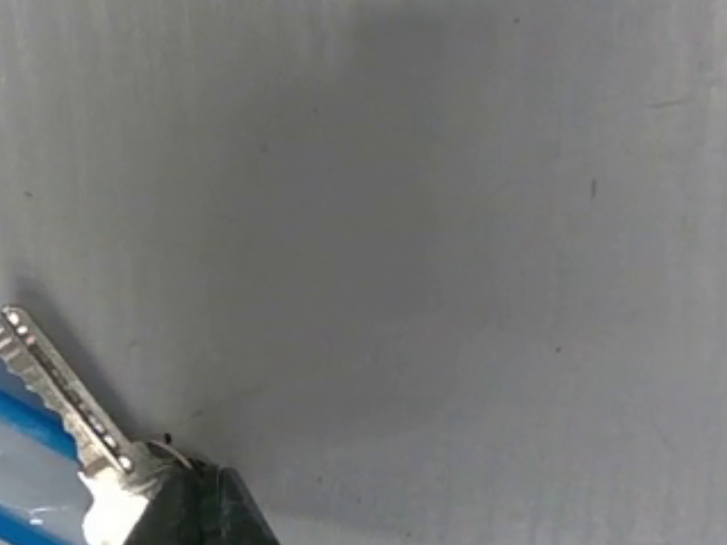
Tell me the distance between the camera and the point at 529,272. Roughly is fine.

Somewhere near 0.13 m.

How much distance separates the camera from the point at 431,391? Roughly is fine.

Roughly 0.14 m from the viewpoint.

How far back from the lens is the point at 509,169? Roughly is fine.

Depth: 0.13 m.

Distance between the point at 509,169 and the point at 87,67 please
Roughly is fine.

That's roughly 0.06 m.

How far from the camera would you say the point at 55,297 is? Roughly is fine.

About 0.14 m.

